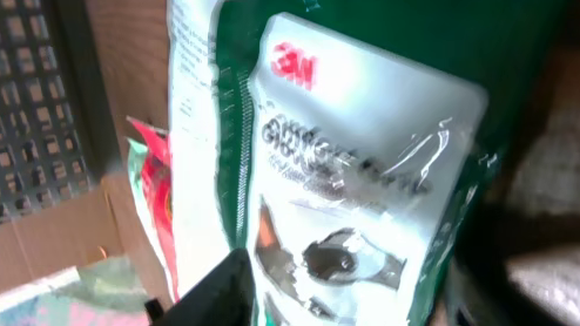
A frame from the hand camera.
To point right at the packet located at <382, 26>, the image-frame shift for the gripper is up.
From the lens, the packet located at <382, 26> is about seventy-three millimetres away.
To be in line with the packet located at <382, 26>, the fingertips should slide nine millimetres right.
